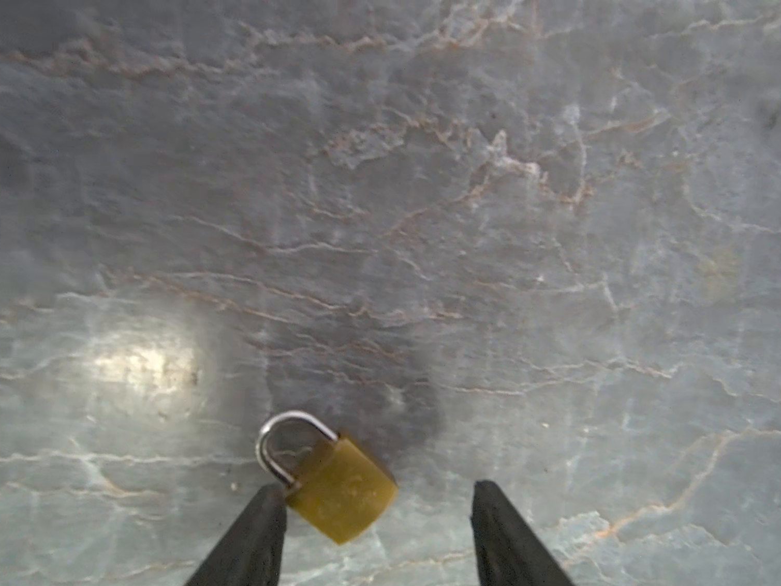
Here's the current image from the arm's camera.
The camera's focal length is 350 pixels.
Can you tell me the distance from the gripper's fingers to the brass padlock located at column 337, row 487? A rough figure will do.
It's 1 cm.

